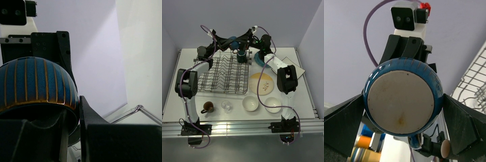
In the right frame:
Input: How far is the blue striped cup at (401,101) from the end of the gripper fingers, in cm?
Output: The gap between the jaw tips and the blue striped cup at (401,101) is about 2.5 centimetres.
